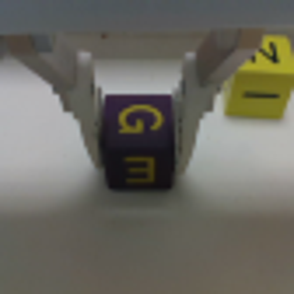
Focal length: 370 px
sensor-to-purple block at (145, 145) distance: 17.1 centimeters
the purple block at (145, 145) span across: 3.3 centimeters
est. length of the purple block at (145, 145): 4.7 centimeters
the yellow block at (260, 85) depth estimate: 20.7 centimeters
